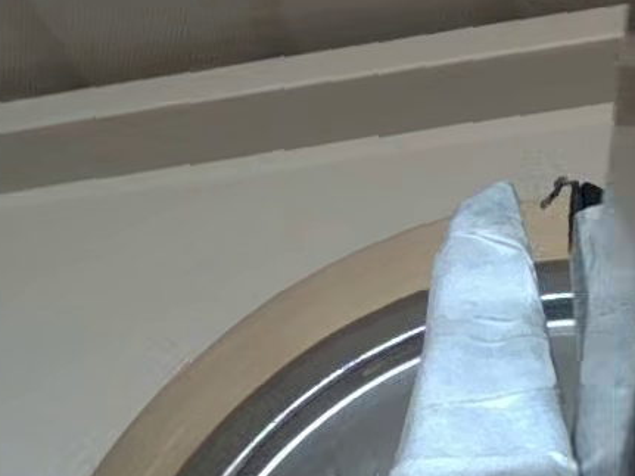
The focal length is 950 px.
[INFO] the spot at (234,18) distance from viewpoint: 312 millimeters
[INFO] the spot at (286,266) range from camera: 288 millimeters
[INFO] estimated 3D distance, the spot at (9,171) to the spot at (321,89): 107 millimeters
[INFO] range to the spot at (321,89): 291 millimeters
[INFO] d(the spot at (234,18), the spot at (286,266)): 83 millimeters
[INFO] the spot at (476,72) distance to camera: 284 millimeters
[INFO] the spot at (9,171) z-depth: 325 millimeters
